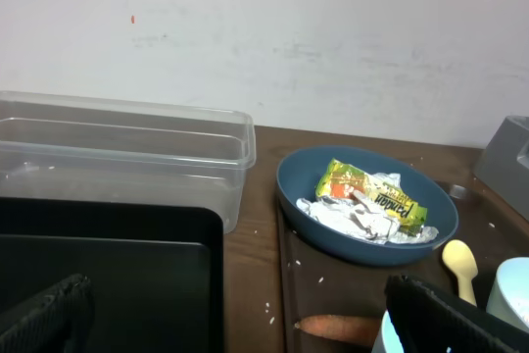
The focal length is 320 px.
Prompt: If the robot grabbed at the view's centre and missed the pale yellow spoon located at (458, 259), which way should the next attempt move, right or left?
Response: right

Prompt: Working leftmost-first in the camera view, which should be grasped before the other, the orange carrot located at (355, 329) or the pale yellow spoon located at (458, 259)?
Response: the orange carrot

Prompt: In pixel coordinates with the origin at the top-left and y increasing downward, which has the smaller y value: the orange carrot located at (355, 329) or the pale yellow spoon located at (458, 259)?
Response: the pale yellow spoon

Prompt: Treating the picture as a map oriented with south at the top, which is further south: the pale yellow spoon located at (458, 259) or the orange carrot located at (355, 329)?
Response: the pale yellow spoon

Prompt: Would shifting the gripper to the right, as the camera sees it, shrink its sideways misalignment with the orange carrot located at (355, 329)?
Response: yes

